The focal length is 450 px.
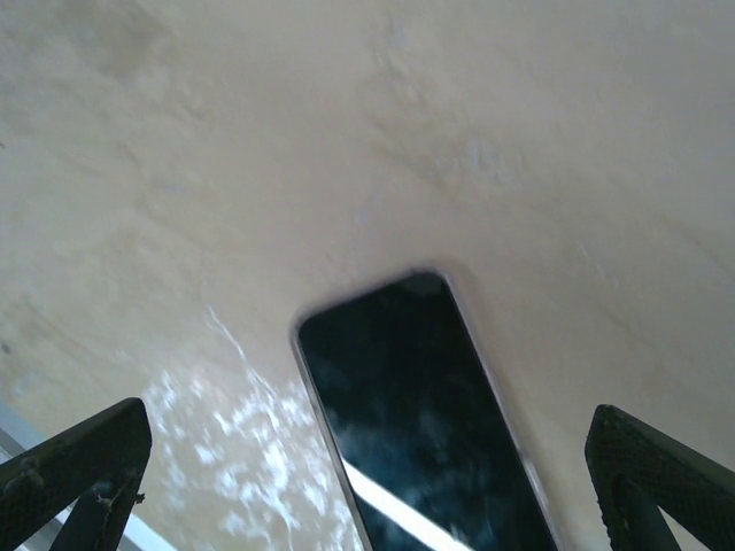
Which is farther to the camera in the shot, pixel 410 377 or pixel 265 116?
pixel 265 116

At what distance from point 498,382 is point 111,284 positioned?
0.19 meters

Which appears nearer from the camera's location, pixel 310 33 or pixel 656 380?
pixel 656 380

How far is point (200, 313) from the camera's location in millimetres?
217

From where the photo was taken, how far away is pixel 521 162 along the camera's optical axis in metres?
0.20

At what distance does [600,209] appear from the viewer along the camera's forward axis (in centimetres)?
18.8

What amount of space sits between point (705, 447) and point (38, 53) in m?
0.37

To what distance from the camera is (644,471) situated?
0.247 feet

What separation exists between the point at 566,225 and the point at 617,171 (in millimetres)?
31

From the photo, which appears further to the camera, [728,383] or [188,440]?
[188,440]

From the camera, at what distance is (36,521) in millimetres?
63

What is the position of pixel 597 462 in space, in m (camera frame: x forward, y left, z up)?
(0.089, -0.046, -0.038)

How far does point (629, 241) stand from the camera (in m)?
0.18

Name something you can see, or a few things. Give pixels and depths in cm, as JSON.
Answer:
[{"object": "thin pale phone case", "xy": [308, 379], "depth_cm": 20.2}, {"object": "dark-screened phone", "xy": [419, 413], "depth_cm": 19.0}]

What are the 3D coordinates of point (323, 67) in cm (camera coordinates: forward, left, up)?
(21.7, 2.0, 9.9)

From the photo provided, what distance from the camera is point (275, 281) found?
212mm

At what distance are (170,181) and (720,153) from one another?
0.808 ft

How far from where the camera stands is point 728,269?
17.8cm
